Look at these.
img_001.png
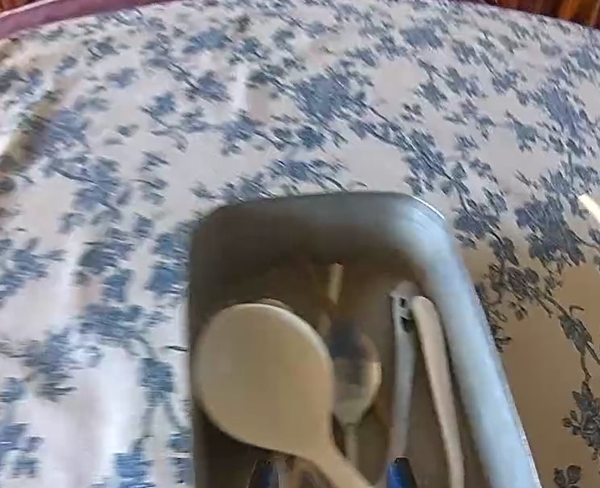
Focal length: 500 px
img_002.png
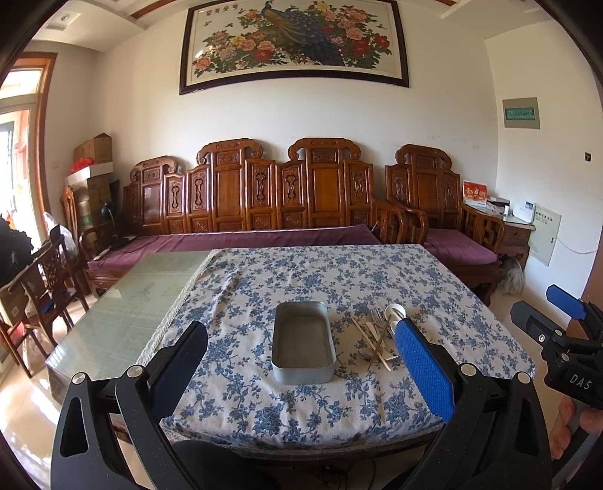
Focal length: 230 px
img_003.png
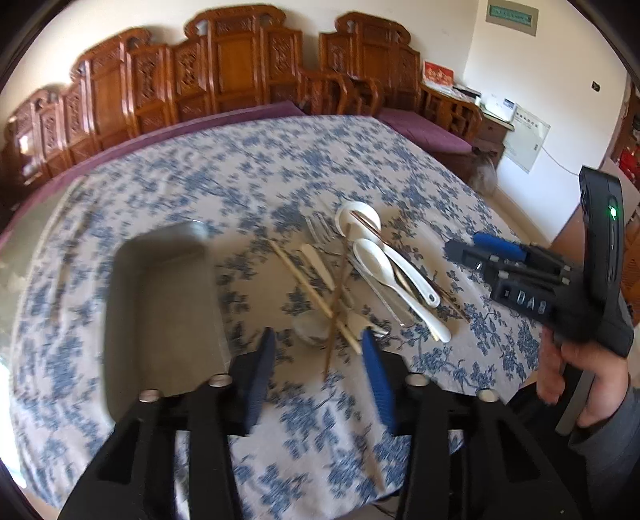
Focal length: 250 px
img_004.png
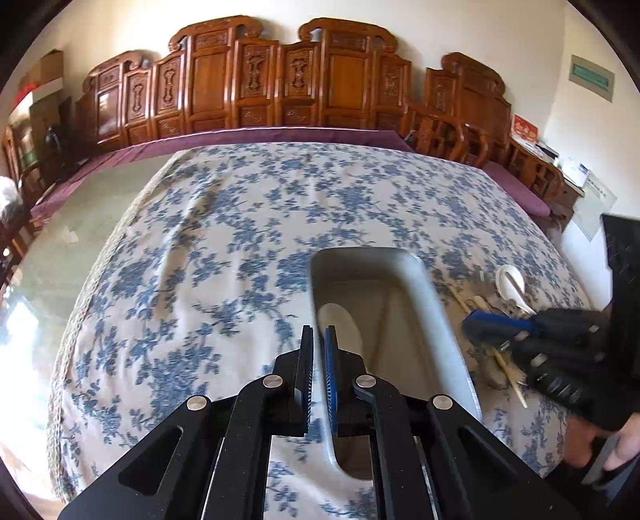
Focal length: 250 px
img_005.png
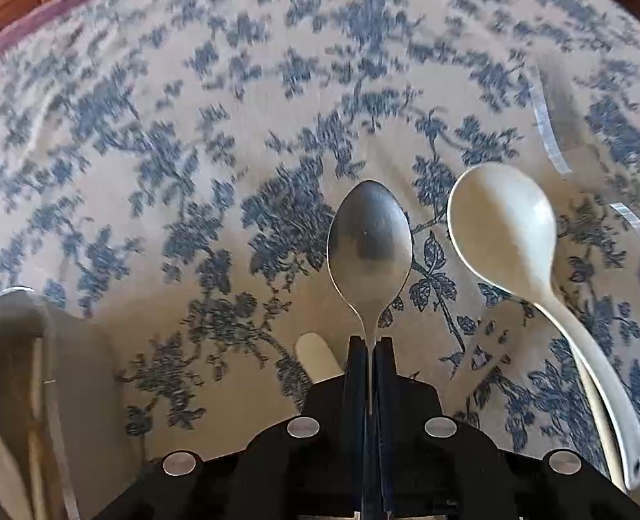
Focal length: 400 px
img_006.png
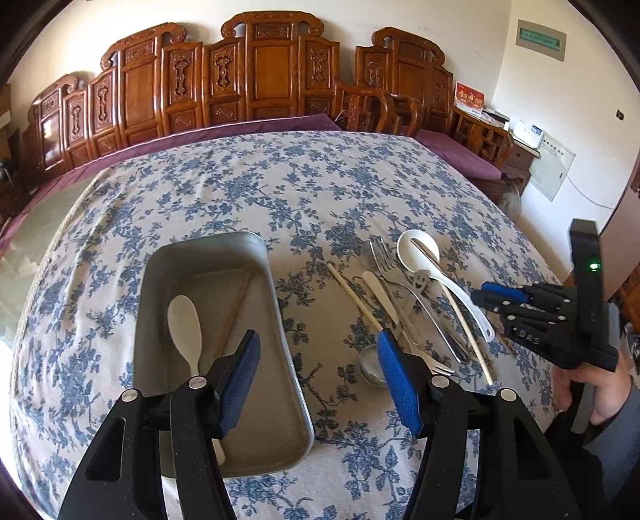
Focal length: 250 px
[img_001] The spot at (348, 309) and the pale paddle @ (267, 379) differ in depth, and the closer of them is the pale paddle @ (267, 379).
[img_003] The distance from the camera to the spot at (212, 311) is 24 cm.
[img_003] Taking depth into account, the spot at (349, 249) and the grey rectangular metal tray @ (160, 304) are 24 cm apart.
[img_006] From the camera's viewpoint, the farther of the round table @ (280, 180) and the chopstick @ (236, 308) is the round table.
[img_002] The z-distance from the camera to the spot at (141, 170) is 156 cm.
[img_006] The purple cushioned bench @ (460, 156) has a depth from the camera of 94 cm.
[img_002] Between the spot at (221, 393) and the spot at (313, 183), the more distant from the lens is the spot at (313, 183).
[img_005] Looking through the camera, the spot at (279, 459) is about 7 cm away.
